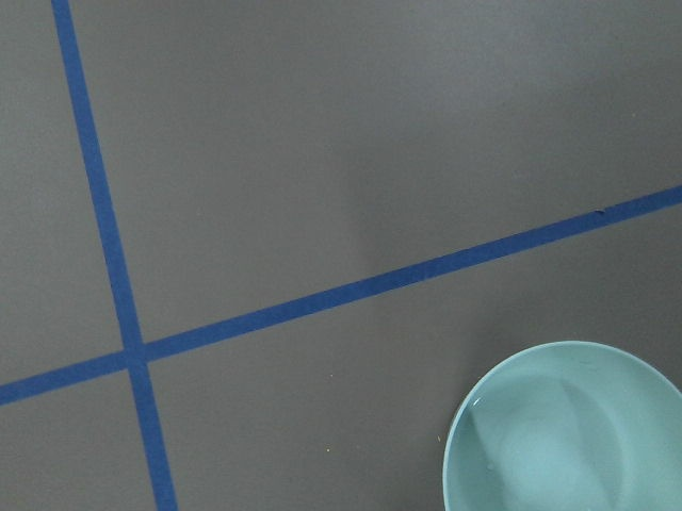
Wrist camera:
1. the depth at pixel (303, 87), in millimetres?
Maybe 299 millimetres.
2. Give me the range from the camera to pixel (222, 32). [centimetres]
I'd say 30.3 centimetres.
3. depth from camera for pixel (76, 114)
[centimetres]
29.0 centimetres from the camera.
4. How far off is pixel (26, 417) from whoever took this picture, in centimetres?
The camera is 26.0 centimetres from pixel (26, 417).
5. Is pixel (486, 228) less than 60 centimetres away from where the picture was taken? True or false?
True
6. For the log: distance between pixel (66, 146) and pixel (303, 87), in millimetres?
roughly 142 millimetres
